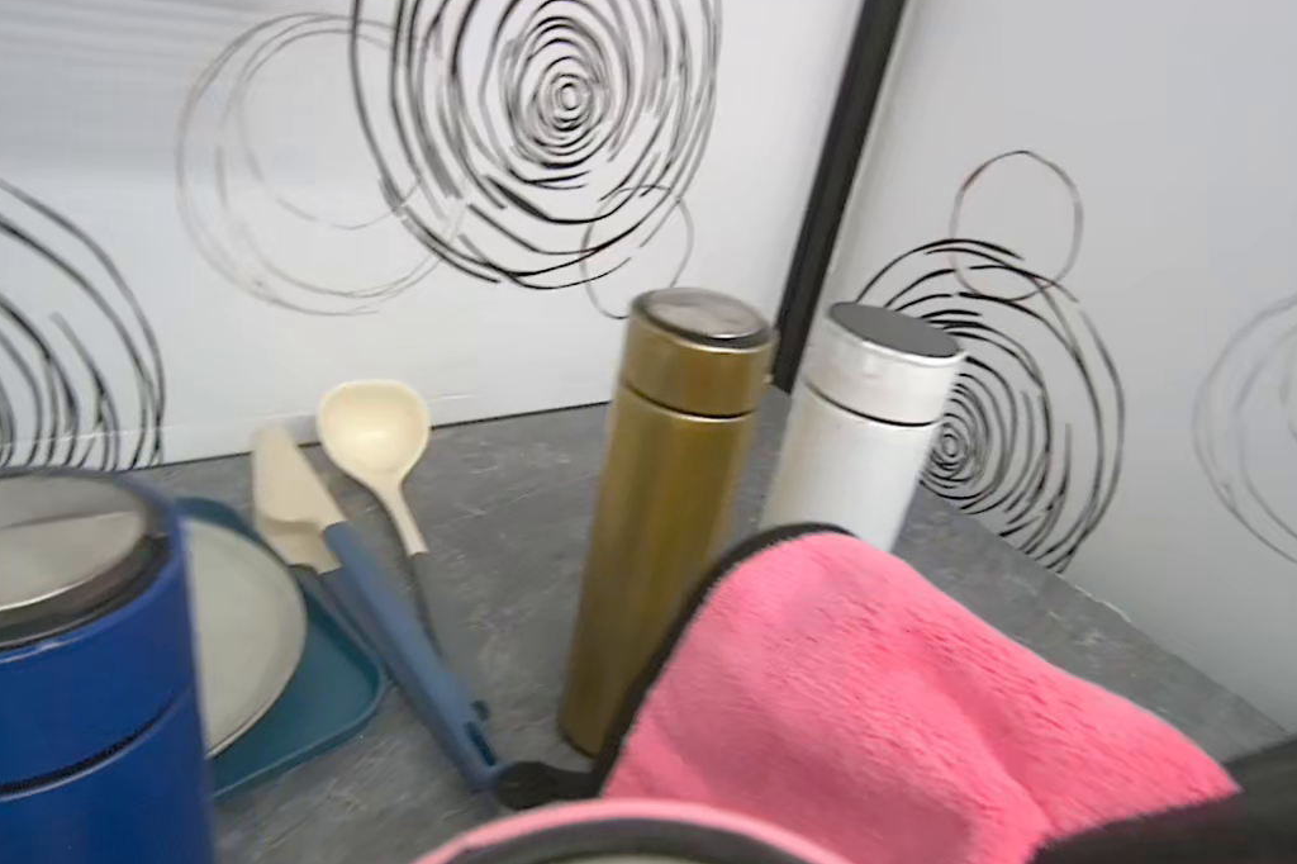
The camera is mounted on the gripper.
- Suppose the black bar moved straight down the image without any sideways drift. Would it end up in the right half of the frame?
- Yes
- If the true camera distance of the lid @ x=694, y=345 were mistakenly recorded as the distance of the black bar, would the recorded value for the black bar be too high or too low?
- Too low
- If this photo were rotated 180 degrees, would the black bar end up right of centre?
- No
- To put the fluffy pink cloth @ x=931, y=756 at the image centre by turning the camera, should the camera turn left or right?
- Right
